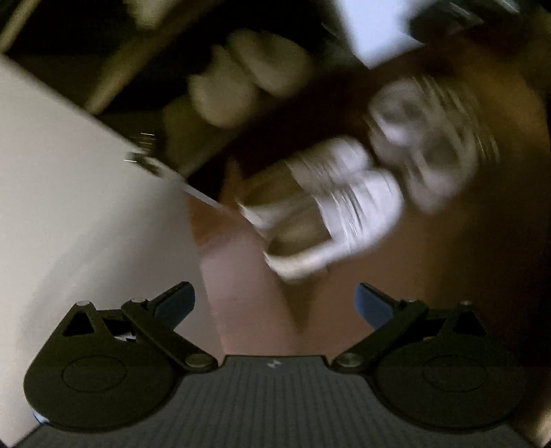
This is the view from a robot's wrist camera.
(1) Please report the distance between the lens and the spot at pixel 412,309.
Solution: approximately 8.4 cm
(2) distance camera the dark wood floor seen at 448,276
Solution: approximately 31.9 cm
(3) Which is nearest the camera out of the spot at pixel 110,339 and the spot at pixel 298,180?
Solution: the spot at pixel 110,339
